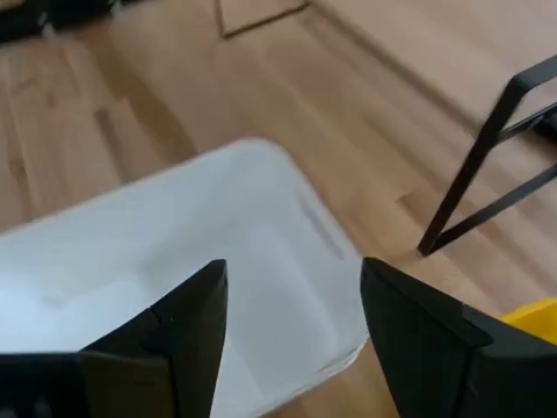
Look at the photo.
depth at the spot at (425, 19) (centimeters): 28
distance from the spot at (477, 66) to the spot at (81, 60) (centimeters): 51
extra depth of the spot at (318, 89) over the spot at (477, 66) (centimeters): 22
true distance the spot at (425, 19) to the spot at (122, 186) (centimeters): 32
